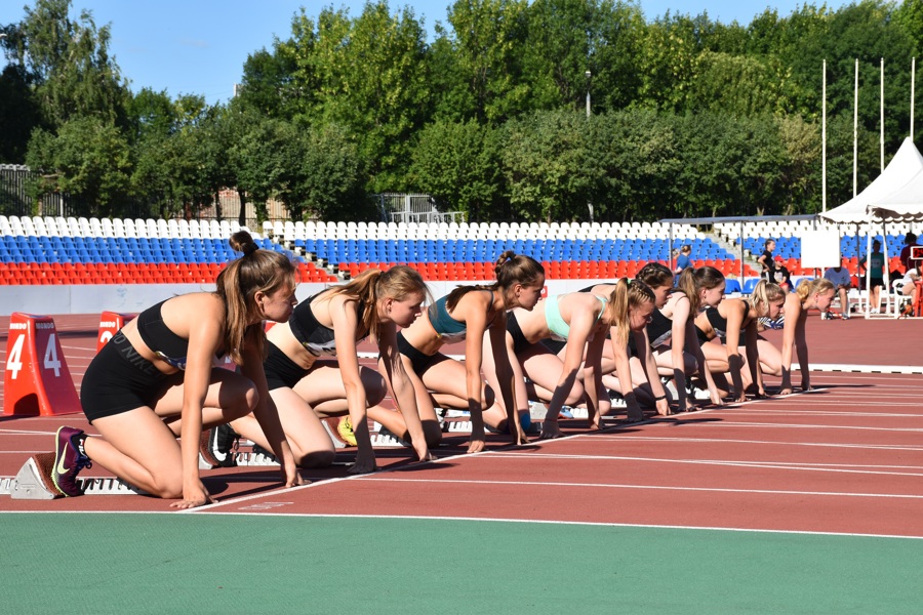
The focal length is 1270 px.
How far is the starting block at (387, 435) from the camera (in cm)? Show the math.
Opposite edges: (371, 431), (407, 433)
Real size ≈ 24.4 cm
Size in pixels = √((407 − 371)² + (433 − 431)²) = 36 px
Distance = focal length × real size ÷ size in pixels = 1270 × 24.4 ÷ 36 = 860.8 cm
